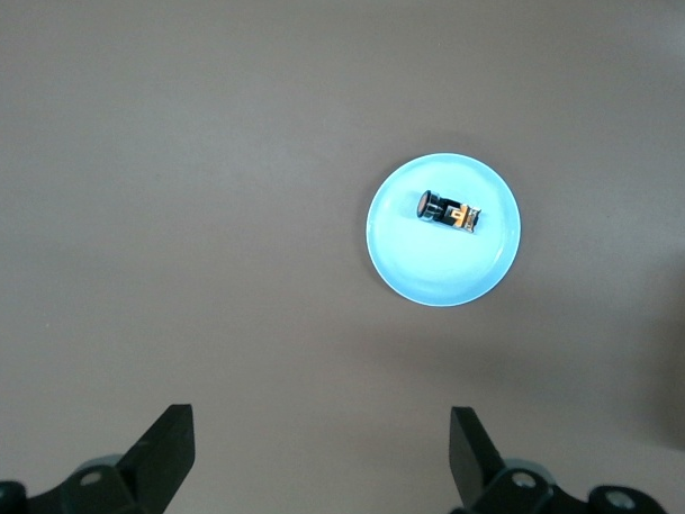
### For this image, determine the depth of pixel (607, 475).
55.9 centimetres.

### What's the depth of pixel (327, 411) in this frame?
57.8 centimetres.

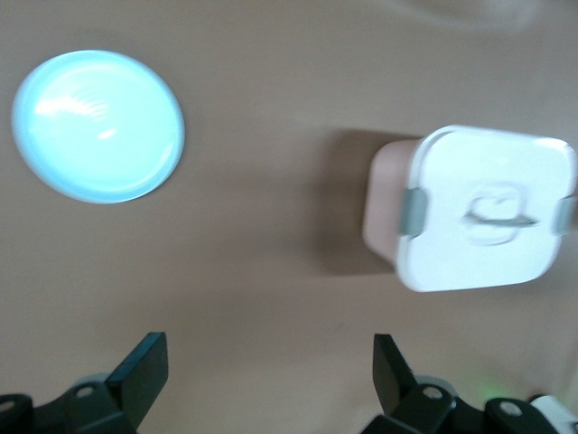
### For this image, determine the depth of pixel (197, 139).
49.7 centimetres.

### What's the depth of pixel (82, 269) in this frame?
48.0 centimetres.

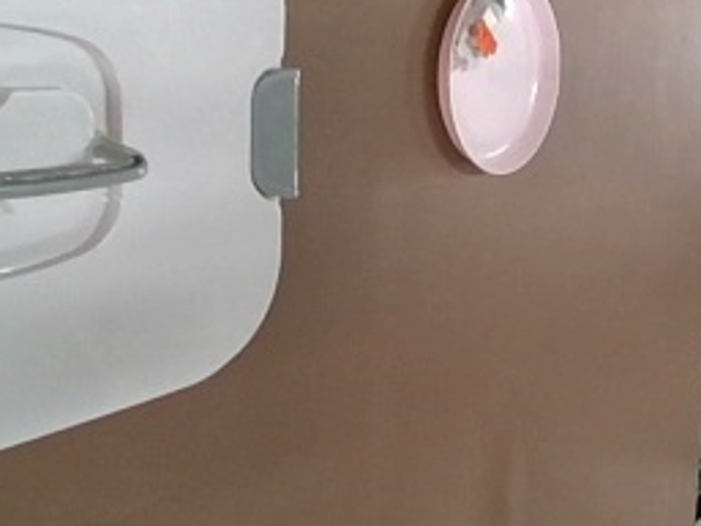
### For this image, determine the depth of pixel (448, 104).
88.1 centimetres.

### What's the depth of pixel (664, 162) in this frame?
125.6 centimetres.

